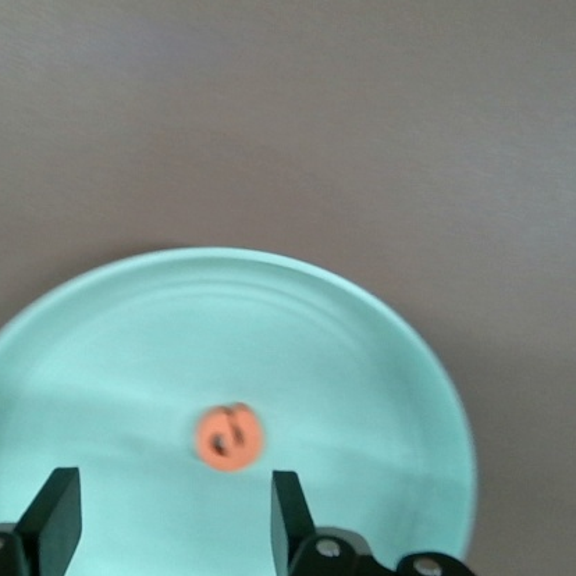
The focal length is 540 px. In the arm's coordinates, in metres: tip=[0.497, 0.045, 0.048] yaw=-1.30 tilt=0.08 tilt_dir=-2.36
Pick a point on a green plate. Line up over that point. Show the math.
Green plate: pixel (100, 380)
Spot straight below the gripper: (180, 432)
Gap right in the picture ≈ -0.030 m
Gap up in the picture ≈ 0.023 m
Picture right, in the arm's axes = (cos(yaw), sin(yaw)) = (cos(-1.30), sin(-1.30)) = (0.267, -0.964)
Picture up, in the arm's axes = (-sin(yaw), cos(yaw)) = (0.964, 0.267)
Move = gap right × picture right + gap up × picture up = -0.030 × (0.267, -0.964) + 0.023 × (0.964, 0.267) = (0.014, 0.035) m
New position = tip + move = (0.497, 0.045) + (0.014, 0.035) = (0.511, 0.080) m
Length of the move = √(0.014² + 0.035²) = 0.038 m
Lined up to begin with (within 0.02 m)? 0.038 ≥ 0.02, so no
